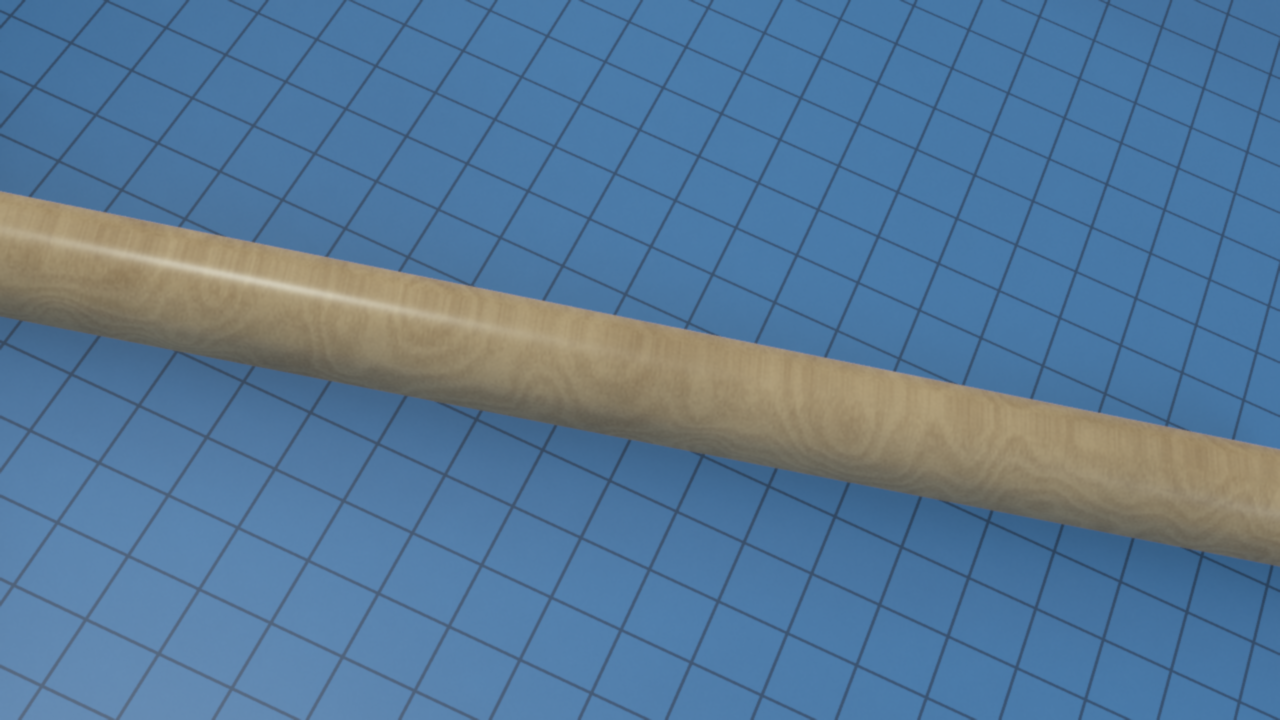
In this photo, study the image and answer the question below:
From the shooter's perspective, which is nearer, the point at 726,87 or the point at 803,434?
the point at 803,434

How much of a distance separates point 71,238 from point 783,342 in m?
0.15

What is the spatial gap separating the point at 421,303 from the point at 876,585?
11.0cm

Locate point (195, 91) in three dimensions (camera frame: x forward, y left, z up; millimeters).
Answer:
(457, 100, 60)

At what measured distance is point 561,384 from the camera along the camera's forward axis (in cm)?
40.8

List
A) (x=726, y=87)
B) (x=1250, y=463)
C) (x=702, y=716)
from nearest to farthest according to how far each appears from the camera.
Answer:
(x=702, y=716) < (x=1250, y=463) < (x=726, y=87)

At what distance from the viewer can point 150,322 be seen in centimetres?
40.1

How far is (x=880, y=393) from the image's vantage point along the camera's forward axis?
41.6cm

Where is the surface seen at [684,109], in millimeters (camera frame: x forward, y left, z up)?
(483, -11, 60)

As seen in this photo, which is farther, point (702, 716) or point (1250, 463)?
point (1250, 463)

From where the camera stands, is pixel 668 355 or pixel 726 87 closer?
pixel 668 355

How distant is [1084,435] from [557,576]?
0.11 metres

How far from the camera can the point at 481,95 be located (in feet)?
1.55

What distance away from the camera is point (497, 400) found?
1.346ft

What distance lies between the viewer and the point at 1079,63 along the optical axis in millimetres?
519

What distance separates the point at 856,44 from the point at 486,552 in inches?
6.94

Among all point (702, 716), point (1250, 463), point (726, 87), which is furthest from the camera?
point (726, 87)

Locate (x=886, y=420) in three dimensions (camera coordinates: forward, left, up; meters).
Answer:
(0.414, -0.050, -0.012)

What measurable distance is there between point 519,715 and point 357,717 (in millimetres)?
31

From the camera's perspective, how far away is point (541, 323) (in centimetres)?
40.9

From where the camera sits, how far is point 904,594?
420 mm

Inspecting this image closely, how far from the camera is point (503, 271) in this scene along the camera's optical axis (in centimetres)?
44.6
